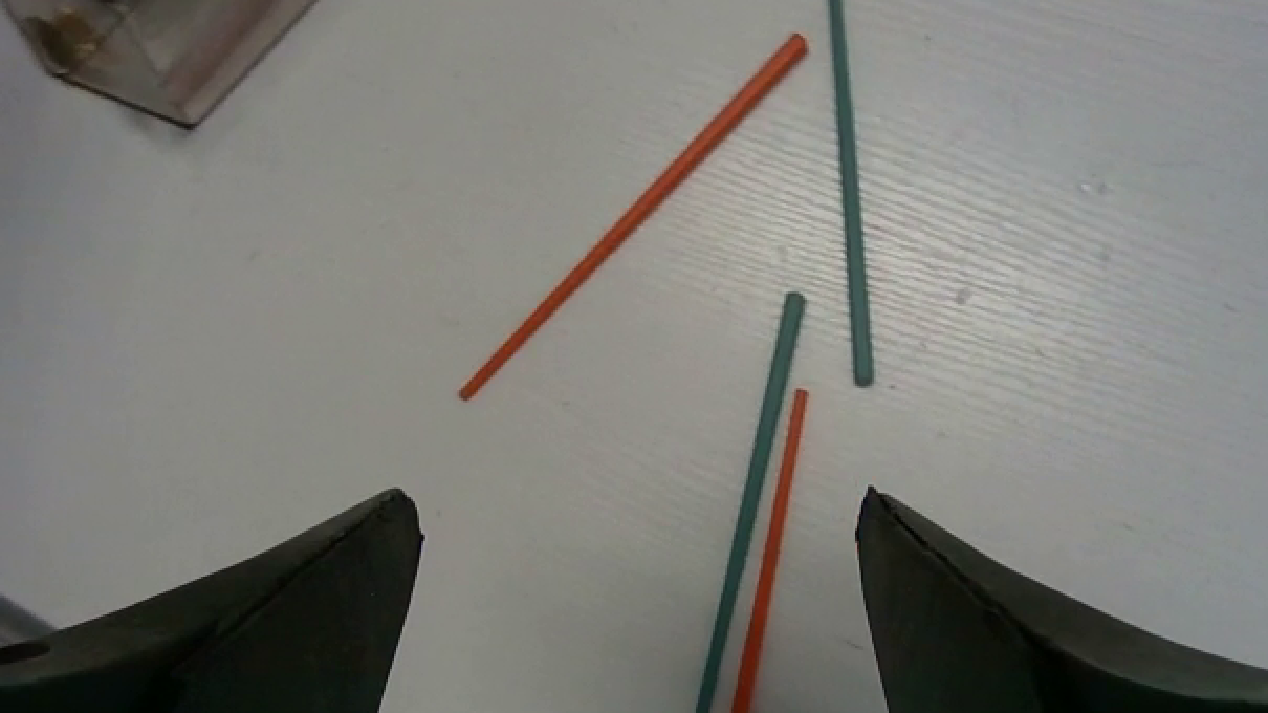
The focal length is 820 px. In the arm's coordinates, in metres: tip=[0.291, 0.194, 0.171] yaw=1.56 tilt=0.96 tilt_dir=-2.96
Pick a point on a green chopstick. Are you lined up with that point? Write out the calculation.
Green chopstick: at (793, 305)
Going straight down, the gripper lands at: (768, 485)
Gap right in the image ~ 0.009 m
Gap up in the image ~ 0.065 m
Image right, in the arm's axes = (cos(yaw), sin(yaw)) = (cos(1.56), sin(1.56)) = (0.011, 1.000)
Image up, in the arm's axes = (-sin(yaw), cos(yaw)) = (-1.000, 0.011)
Move = gap right * image right + gap up * image up = 0.009 * (0.011, 1.000) + 0.065 * (-1.000, 0.011) = (-0.065, 0.010) m
Target = tip + move = (0.291, 0.194) + (-0.065, 0.010) = (0.226, 0.204) m
Distance to move = sqrt((-0.065)**2 + 0.010**2) = 0.066 m
Lined up (within 0.02 m)? 0.066 >= 0.02, so no
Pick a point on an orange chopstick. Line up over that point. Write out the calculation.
Orange chopstick: at (793, 47)
Going straight down, the gripper lands at: (768, 485)
Gap right in the image ~ 0.010 m
Gap up in the image ~ 0.157 m
Image right, in the arm's axes = (cos(yaw), sin(yaw)) = (cos(1.56), sin(1.56)) = (0.011, 1.000)
Image up, in the arm's axes = (-sin(yaw), cos(yaw)) = (-1.000, 0.011)
Move = gap right * image right + gap up * image up = 0.010 * (0.011, 1.000) + 0.157 * (-1.000, 0.011) = (-0.157, 0.012) m
Target = tip + move = (0.291, 0.194) + (-0.157, 0.012) = (0.134, 0.206) m
Distance to move = sqrt((-0.157)**2 + 0.012**2) = 0.157 m
Lined up before moving (within 0.02 m)? 0.157 >= 0.02, so no
